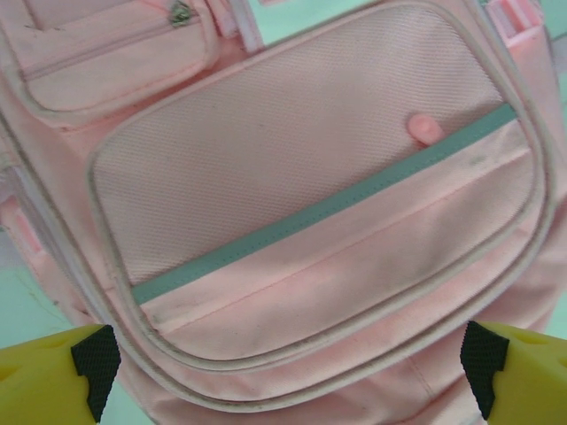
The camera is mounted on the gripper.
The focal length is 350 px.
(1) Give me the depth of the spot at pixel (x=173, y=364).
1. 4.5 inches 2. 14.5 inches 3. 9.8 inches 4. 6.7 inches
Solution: 4.
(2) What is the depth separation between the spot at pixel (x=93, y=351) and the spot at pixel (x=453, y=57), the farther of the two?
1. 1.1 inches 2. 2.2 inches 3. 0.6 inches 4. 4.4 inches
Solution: 4.
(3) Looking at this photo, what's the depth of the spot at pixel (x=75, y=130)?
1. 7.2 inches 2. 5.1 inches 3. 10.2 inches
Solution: 1.
